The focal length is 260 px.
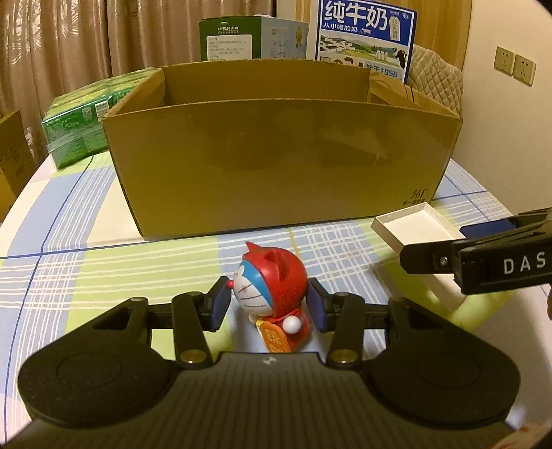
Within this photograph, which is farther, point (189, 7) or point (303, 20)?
point (189, 7)

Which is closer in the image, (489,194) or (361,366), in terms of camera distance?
(361,366)

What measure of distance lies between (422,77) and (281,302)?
787 millimetres

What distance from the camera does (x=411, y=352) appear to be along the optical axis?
0.056 metres

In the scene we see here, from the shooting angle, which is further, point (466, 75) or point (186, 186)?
point (466, 75)

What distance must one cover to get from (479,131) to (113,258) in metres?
1.070

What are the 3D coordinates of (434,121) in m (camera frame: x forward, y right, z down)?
(0.192, 0.155, -0.092)

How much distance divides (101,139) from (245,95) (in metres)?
0.254

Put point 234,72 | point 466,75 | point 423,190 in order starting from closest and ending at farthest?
point 423,190 < point 234,72 < point 466,75

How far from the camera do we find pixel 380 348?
0.159 metres

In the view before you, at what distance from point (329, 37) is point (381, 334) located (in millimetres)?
594

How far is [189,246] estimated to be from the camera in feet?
0.769

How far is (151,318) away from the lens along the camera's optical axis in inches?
3.56

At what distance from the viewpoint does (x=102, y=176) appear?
318mm

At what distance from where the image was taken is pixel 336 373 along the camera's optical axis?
5.4cm

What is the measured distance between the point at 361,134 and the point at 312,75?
0.687 ft

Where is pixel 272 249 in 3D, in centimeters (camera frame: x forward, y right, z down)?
(13.7, 0.2, 1.6)

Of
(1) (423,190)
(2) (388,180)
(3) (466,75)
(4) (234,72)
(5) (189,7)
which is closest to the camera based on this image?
(2) (388,180)

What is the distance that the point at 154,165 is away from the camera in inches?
7.17

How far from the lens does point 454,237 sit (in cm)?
18.6

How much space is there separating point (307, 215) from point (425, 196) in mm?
149

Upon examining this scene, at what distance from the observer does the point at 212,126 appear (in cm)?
17.0

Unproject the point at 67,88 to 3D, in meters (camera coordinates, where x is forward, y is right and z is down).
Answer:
(0.956, -1.124, -0.730)
